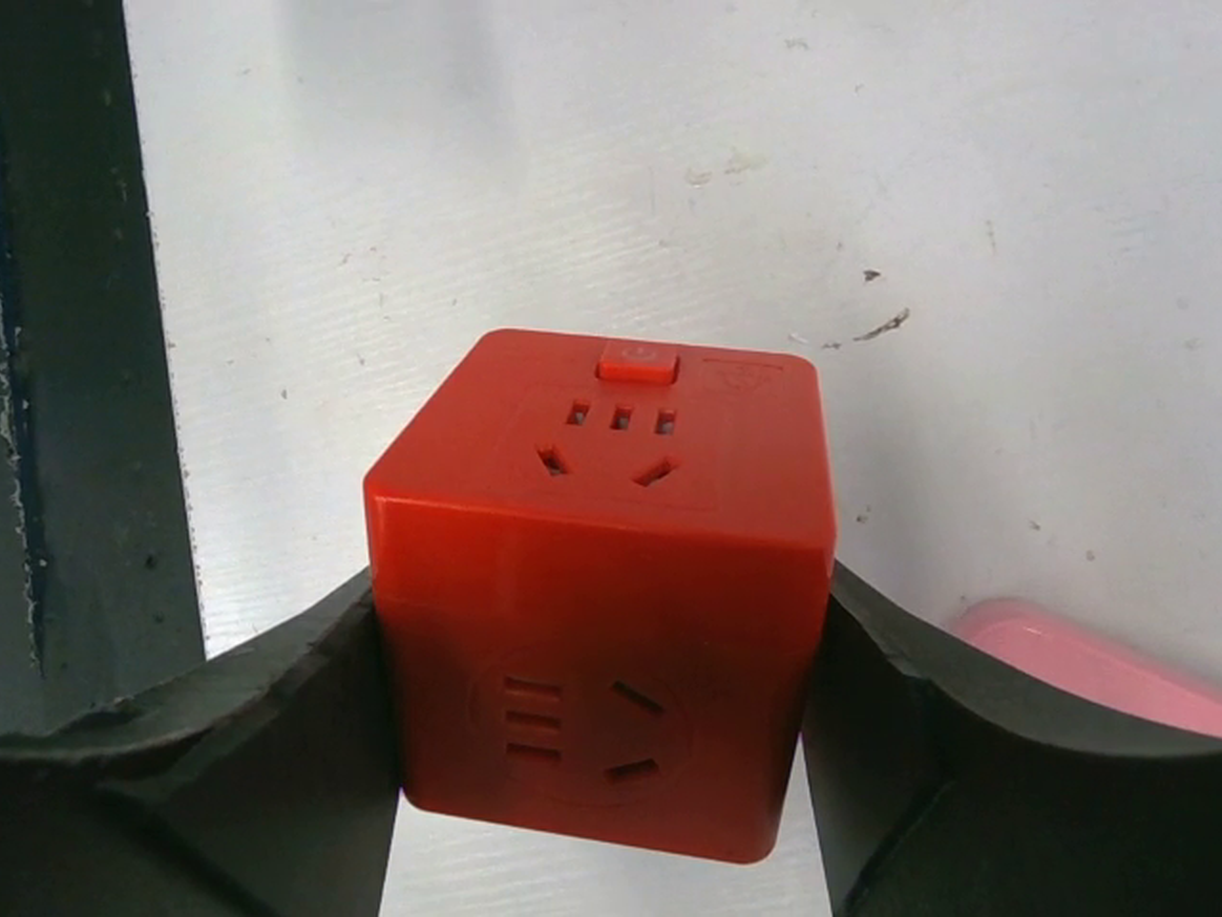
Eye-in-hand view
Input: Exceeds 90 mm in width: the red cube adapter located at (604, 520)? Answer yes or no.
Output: no
